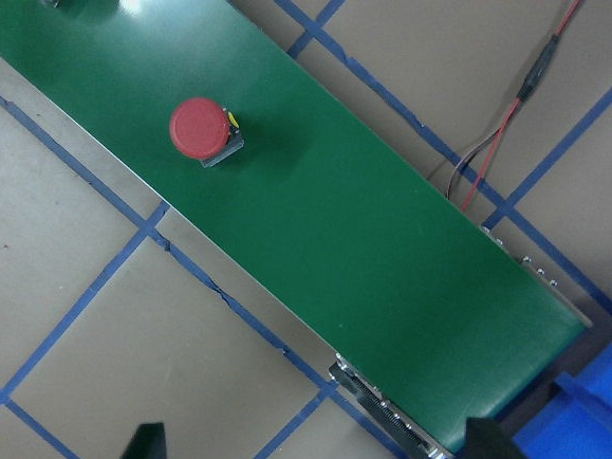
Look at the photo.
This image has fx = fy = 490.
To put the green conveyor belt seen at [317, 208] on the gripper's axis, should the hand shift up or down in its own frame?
up
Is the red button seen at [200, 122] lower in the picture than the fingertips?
no
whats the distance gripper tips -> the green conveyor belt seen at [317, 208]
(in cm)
~25.0cm
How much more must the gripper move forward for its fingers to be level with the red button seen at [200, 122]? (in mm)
~180mm
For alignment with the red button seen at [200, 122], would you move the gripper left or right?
left
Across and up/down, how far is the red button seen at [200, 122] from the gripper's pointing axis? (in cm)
6.2cm to the left; 12.6cm up
